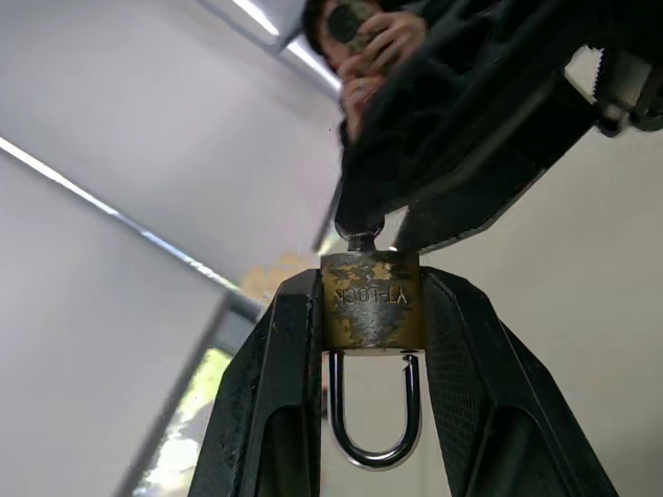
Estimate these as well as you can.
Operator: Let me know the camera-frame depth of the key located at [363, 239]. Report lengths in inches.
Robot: approx. 4 in
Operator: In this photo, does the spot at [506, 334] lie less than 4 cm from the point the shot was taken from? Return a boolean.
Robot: false
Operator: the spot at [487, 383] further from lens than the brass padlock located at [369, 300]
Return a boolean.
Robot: false
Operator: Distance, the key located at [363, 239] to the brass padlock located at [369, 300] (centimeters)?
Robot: approx. 2 cm
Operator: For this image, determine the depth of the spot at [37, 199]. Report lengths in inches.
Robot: approx. 33 in
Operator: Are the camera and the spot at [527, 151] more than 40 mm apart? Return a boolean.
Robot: true
